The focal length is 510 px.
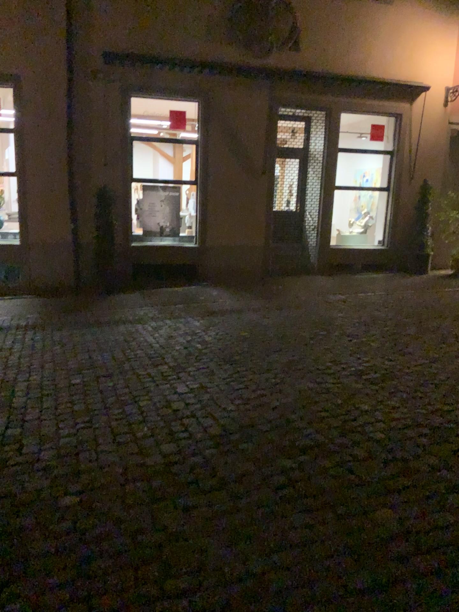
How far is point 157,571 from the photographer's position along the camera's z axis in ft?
7.29

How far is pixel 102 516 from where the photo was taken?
2.64m

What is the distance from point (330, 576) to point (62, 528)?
133cm

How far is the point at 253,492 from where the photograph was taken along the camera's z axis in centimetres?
283

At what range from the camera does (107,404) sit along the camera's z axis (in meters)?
4.25

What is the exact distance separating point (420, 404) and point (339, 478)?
147 centimetres

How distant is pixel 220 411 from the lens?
4.05 m

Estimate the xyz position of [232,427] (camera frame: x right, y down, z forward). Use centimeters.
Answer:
(2, 95, 373)

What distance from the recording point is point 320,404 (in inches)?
164

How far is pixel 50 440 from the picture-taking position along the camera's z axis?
3.57m

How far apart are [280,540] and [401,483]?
892 millimetres

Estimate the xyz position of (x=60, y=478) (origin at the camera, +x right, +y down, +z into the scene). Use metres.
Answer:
(-1.01, 1.07, 3.05)

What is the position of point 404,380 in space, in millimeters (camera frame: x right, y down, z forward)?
(1623, 748, 4691)

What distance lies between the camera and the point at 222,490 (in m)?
2.86

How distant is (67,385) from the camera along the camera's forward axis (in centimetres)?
472
